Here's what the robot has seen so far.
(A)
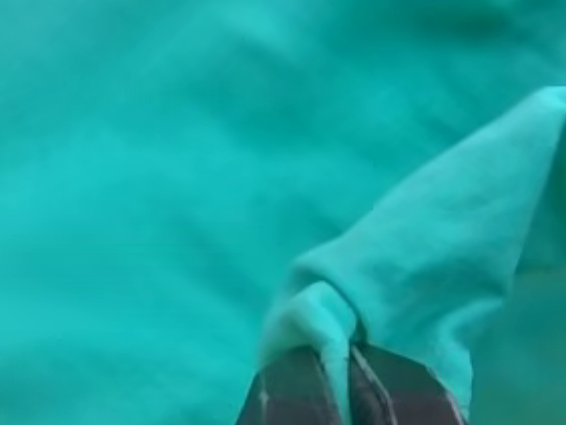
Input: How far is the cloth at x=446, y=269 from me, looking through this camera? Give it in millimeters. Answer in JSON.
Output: {"estimate_mm": 105}
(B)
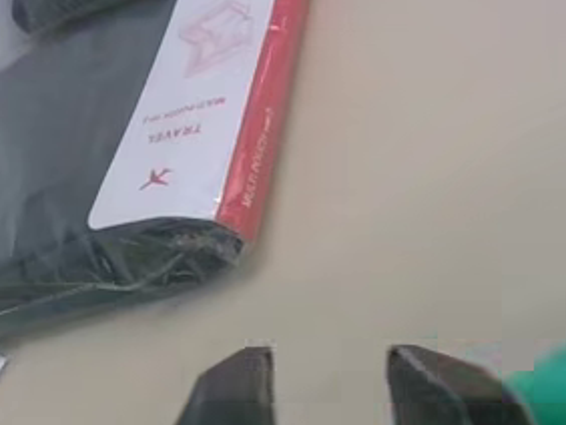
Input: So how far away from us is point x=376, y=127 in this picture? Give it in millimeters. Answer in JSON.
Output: {"estimate_mm": 281}
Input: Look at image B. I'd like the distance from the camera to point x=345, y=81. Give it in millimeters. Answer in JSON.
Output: {"estimate_mm": 306}
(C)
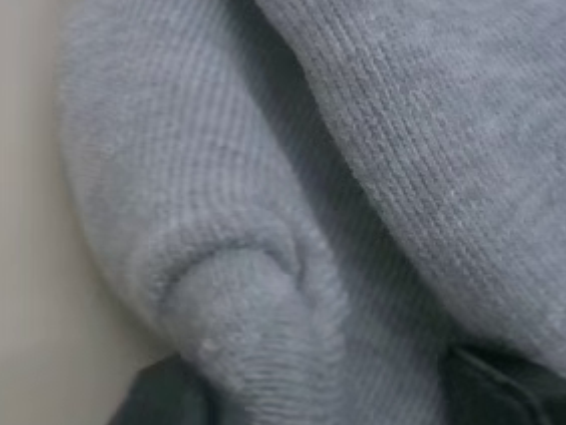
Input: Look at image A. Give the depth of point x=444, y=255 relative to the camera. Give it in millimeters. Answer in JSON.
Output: {"estimate_mm": 105}
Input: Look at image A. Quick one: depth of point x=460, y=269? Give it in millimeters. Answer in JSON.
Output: {"estimate_mm": 106}
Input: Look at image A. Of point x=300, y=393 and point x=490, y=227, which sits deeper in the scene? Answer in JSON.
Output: {"estimate": "point x=490, y=227"}
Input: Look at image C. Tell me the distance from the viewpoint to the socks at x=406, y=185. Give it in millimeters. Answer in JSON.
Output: {"estimate_mm": 94}
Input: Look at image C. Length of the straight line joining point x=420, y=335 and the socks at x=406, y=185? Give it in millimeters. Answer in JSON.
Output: {"estimate_mm": 19}
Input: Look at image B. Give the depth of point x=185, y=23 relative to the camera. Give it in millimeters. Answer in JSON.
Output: {"estimate_mm": 350}
